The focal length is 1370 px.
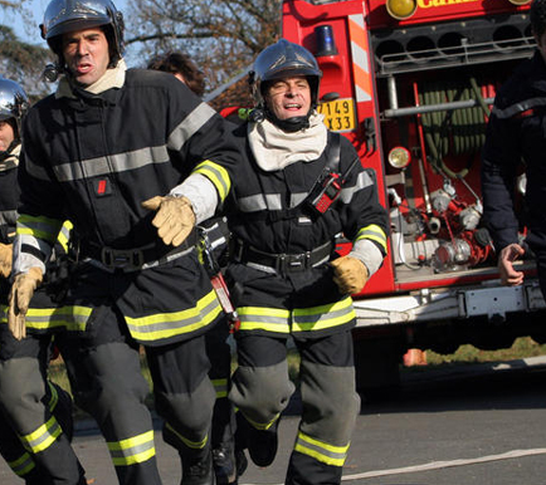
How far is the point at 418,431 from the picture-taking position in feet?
26.4

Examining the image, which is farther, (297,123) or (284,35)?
(284,35)

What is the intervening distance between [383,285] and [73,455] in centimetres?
327

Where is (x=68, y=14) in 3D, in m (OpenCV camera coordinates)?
(-0.71, -0.79, 4.79)

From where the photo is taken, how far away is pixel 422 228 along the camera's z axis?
9617mm

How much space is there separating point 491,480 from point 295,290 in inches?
52.2

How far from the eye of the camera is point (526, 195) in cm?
539

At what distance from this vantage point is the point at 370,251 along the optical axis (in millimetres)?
5329

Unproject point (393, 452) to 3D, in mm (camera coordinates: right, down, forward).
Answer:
(635, 1114, 7250)

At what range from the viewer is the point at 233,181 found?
5.46 meters

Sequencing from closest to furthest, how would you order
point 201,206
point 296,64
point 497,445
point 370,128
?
point 201,206 < point 296,64 < point 497,445 < point 370,128

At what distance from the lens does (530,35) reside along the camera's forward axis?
30.1ft

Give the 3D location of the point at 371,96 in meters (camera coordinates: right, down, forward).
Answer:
(0.64, -0.96, 8.97)

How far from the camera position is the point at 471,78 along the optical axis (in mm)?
9468

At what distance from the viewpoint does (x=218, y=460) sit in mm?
6005

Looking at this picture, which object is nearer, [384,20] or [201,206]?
[201,206]

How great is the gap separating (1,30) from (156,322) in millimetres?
25032

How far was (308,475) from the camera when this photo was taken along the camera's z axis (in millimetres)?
5237

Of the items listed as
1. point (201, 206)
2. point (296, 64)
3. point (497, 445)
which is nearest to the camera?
point (201, 206)

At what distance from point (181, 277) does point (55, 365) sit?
11265mm

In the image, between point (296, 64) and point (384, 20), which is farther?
point (384, 20)

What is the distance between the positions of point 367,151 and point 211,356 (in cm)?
321

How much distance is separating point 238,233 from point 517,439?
2502 millimetres
